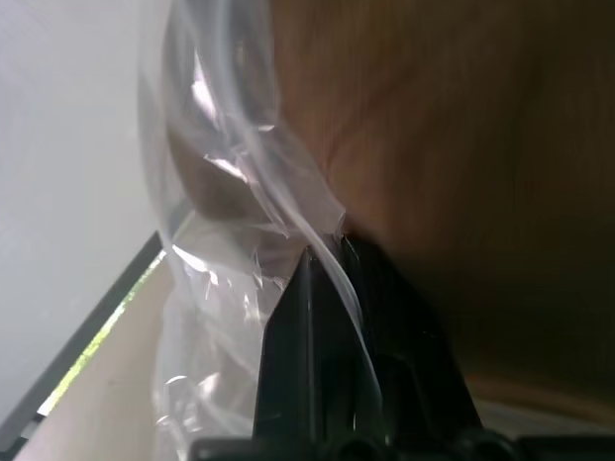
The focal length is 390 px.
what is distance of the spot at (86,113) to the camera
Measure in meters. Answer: Looks like 0.539 meters.
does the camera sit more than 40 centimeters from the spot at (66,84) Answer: yes
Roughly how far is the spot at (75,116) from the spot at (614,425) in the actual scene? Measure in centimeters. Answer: About 62.5 centimeters, straight-line.
